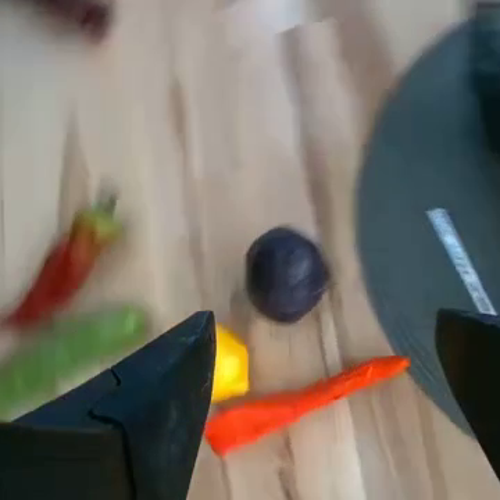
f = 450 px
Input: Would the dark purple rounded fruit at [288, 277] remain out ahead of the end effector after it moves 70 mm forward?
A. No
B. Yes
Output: B. Yes
